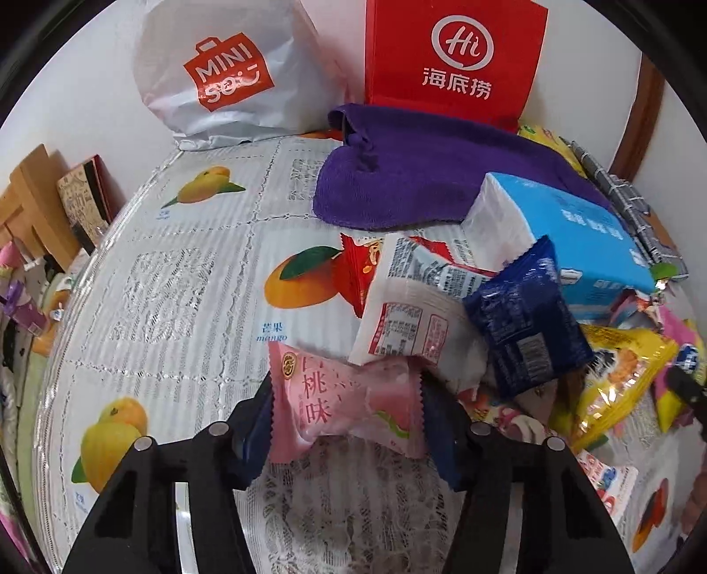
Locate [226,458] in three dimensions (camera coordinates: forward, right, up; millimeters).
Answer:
(66, -37, -45)

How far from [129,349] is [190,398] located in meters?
0.061

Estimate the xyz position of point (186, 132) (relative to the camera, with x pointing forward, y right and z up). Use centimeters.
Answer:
(24.9, -20.9, 22.3)

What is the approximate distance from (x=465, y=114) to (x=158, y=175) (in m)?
0.409

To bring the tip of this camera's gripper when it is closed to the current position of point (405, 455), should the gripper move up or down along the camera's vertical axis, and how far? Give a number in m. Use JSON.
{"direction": "down", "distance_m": 0.025}

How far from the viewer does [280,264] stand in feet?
0.544

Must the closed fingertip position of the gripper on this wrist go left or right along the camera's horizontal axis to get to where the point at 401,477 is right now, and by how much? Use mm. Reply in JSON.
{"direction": "right", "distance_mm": 23}

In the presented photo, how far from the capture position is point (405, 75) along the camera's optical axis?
244 mm

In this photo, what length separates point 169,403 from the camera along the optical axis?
0.367ft

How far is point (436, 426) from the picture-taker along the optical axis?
83 millimetres

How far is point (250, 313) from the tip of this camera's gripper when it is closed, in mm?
65

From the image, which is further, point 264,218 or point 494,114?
point 494,114

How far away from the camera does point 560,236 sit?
11.1 cm

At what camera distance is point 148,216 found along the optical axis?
0.654 ft

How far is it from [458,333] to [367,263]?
6.1 cm

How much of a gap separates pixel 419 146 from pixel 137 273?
31.7 cm

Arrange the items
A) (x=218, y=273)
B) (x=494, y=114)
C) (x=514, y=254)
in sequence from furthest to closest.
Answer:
(x=494, y=114)
(x=218, y=273)
(x=514, y=254)

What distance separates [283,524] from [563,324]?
14.4 centimetres

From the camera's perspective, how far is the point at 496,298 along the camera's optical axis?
0.339 ft

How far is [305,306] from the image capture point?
0.490ft

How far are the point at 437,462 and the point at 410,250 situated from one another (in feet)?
0.288

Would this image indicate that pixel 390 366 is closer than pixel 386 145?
Yes

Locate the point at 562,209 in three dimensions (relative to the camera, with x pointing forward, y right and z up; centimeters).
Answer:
(12.2, 13.3, 6.0)

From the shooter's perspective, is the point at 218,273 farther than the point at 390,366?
Yes

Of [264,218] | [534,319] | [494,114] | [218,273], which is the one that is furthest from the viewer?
[494,114]

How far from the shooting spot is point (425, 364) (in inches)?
4.25

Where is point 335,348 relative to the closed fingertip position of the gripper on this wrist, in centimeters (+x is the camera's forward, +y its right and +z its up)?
(0.5, -0.7, 1.4)
